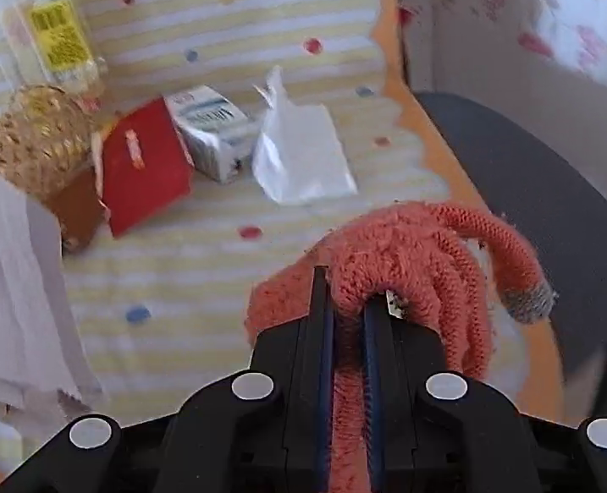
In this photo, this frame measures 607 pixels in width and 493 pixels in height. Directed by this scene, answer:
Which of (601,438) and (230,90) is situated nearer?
(601,438)

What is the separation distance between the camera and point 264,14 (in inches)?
18.37

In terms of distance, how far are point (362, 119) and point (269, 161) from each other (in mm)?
132

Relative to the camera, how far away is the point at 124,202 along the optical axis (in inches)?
14.63

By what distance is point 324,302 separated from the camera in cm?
10.8

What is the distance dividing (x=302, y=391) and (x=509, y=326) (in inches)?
8.24

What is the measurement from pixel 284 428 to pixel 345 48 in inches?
18.52

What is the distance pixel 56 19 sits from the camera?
40.4 cm

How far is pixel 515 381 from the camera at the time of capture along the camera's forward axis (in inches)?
9.75

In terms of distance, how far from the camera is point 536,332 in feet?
0.845

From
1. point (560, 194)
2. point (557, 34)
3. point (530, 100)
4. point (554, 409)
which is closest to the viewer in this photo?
point (554, 409)

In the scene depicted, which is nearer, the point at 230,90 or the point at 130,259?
the point at 130,259

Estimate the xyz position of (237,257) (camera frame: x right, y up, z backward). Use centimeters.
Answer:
(-4.3, -0.8, -33.8)

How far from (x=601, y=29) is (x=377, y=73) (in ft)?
1.006

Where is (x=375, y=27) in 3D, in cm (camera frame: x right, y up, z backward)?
(7.0, 21.6, -48.0)

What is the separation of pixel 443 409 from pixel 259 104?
465 millimetres

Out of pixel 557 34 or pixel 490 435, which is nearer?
pixel 490 435

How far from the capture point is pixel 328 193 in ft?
1.250

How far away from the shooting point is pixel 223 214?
1.234ft

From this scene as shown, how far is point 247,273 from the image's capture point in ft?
1.064

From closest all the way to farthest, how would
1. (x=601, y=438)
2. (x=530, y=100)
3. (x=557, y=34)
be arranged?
(x=601, y=438), (x=557, y=34), (x=530, y=100)

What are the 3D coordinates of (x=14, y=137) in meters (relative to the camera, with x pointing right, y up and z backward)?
(-0.223, 0.074, -0.350)
